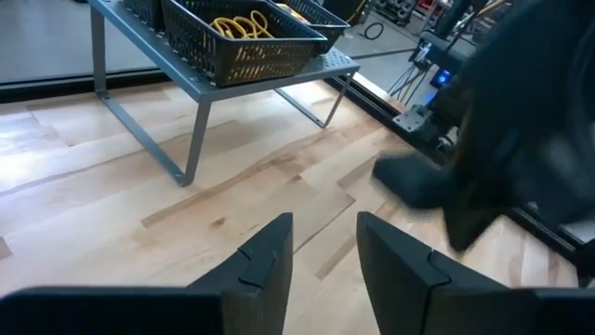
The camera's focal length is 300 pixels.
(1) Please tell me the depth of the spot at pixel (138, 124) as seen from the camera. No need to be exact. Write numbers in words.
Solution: forty-one centimetres
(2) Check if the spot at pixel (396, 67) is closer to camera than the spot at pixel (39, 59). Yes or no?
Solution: no
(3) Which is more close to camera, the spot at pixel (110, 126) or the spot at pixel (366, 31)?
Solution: the spot at pixel (110, 126)
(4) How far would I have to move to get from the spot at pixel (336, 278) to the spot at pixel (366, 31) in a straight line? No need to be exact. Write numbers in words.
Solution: four hundred ninety-five centimetres
